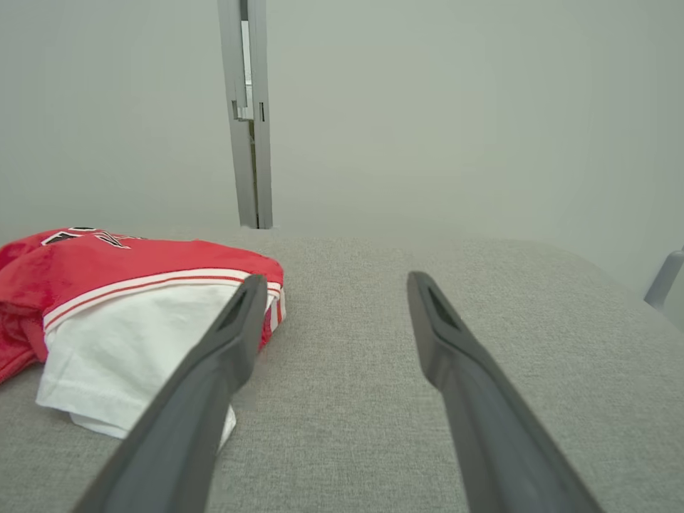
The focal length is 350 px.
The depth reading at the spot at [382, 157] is 0.730 m.
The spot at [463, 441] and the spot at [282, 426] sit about 0.178 m from each other.
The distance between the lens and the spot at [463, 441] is 0.070 m.
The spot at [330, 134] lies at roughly 0.707 m from the camera.
